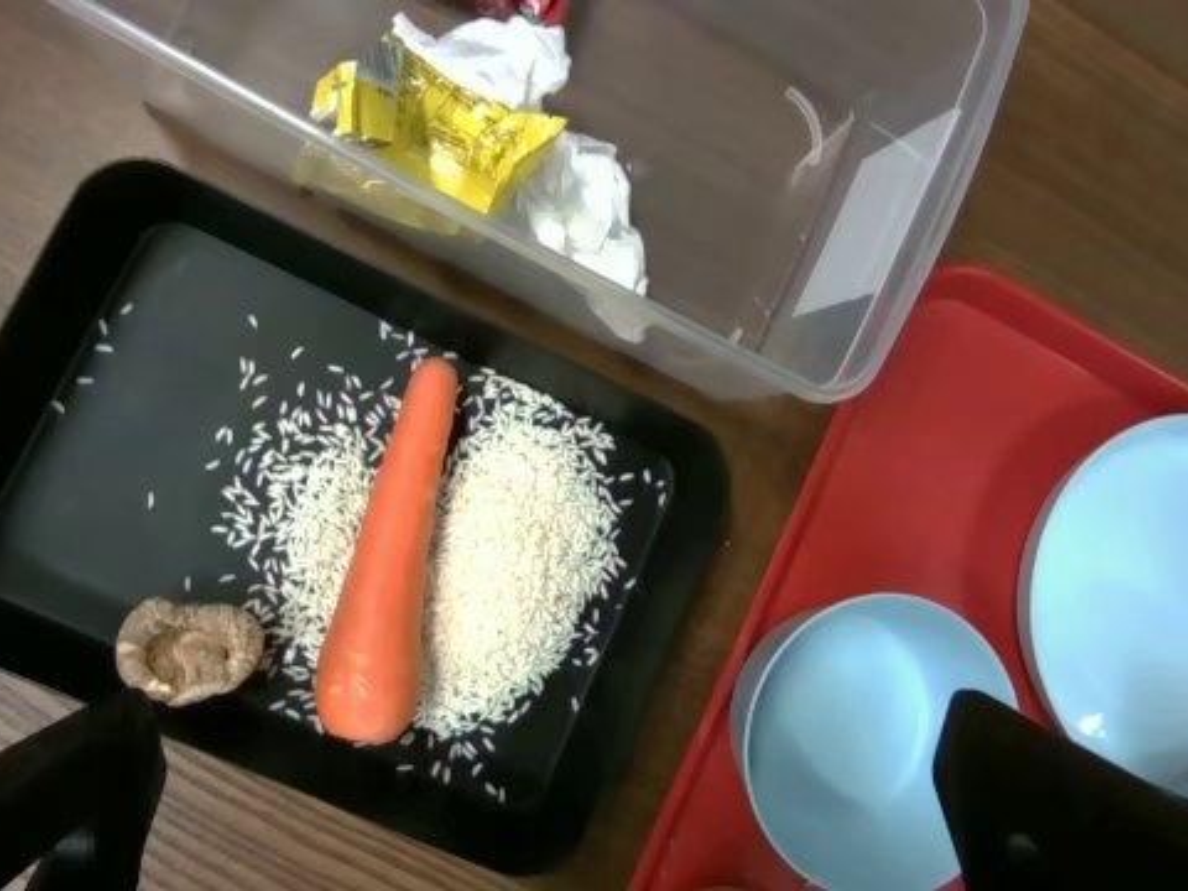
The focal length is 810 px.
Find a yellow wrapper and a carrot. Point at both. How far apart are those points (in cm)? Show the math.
Yellow wrapper: pixel (431, 112), depth ~ 29.3 cm
Carrot: pixel (382, 582), depth ~ 30.3 cm
Difference across the image ~ 17.5 cm
Depth difference = 30.3 - 29.3 = 1.0 cm
Distance = sqrt(difference across the image**2 + depth difference**2) = sqrt(17.5**2 + 1.0**2) = 17.5 cm
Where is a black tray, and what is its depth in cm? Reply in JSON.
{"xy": [8, 421], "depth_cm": 30.0}
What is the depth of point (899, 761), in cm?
36.1
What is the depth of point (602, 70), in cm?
36.5
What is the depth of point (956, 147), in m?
0.285
